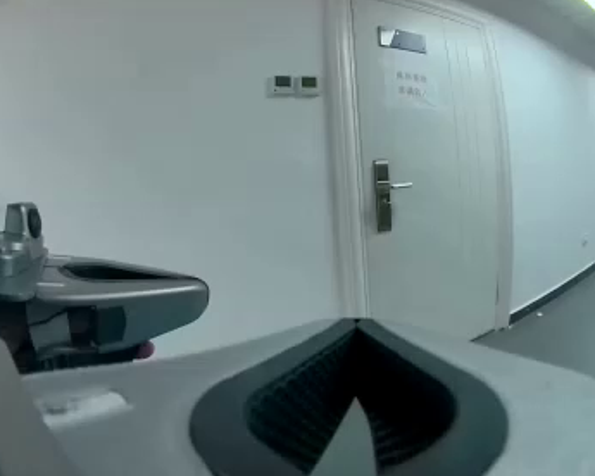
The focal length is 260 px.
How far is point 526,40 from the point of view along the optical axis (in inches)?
41.27

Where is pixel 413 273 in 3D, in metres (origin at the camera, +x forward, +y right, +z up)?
(1.200, 0.551, -0.187)

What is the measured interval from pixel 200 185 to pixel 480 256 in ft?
4.722

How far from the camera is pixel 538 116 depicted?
115.7 cm

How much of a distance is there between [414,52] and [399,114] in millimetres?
366

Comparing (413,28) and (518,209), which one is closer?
(413,28)

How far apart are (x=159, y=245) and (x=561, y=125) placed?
261.5 centimetres

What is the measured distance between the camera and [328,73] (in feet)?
3.188

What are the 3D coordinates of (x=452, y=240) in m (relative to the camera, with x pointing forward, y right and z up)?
(1.202, 0.790, -0.037)

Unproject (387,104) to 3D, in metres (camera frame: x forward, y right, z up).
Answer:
(1.035, 0.393, 0.606)

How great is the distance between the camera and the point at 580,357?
870mm

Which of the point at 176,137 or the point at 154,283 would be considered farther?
the point at 176,137

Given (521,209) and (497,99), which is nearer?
(497,99)

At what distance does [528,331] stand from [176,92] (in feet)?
7.424

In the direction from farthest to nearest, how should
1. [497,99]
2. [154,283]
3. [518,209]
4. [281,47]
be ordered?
[518,209] > [497,99] > [281,47] > [154,283]

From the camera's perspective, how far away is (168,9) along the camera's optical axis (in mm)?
840

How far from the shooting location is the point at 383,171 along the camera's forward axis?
1088 millimetres

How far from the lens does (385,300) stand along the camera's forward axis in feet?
3.946

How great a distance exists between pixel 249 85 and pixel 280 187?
1.416 ft

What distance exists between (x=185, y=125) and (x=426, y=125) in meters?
1.078

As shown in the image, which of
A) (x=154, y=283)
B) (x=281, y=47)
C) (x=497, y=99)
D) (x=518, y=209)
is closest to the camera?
(x=154, y=283)

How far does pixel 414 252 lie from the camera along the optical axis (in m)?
1.182

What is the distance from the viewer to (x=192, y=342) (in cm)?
110.7
